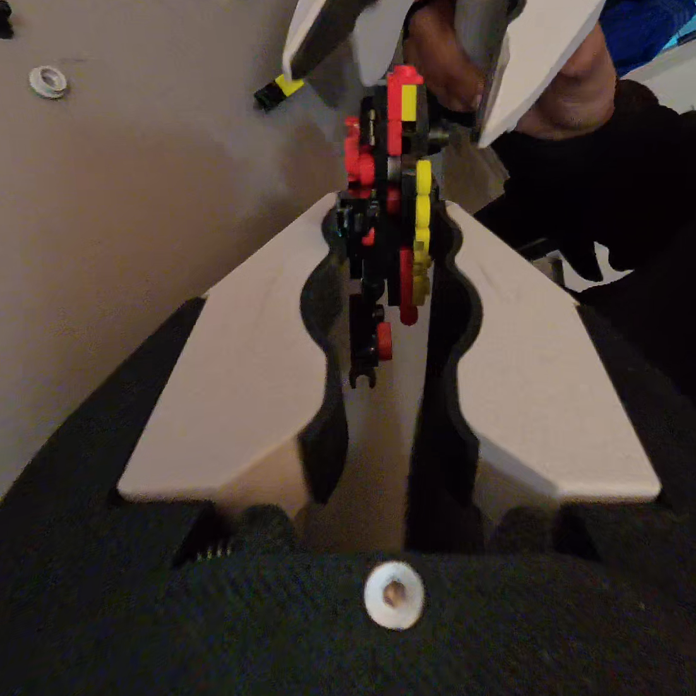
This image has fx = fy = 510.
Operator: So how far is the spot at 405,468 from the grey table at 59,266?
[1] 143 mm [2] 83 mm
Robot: 1
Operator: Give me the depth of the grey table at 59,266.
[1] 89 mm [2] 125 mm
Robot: 2
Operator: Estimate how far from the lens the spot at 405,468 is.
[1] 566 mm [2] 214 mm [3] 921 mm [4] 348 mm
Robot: 2
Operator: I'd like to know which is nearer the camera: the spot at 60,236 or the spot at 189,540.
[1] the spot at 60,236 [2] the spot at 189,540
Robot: 2
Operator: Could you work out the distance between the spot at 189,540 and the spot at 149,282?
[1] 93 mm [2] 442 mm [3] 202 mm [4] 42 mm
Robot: 1
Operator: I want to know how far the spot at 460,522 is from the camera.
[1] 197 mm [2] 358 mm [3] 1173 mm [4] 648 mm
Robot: 1
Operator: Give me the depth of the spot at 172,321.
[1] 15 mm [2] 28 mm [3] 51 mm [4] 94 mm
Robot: 4
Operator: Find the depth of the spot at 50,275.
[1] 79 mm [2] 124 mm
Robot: 2
